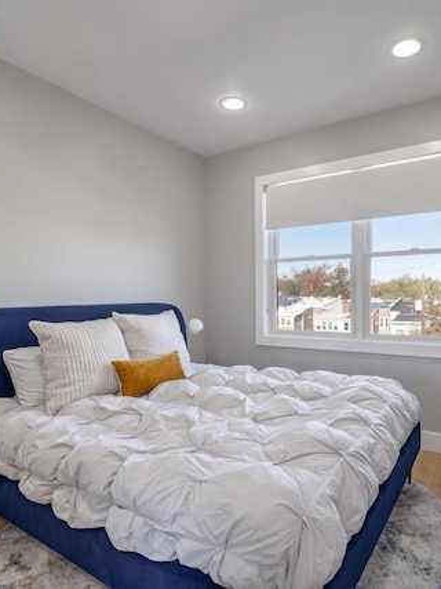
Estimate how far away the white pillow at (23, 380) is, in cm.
204.7
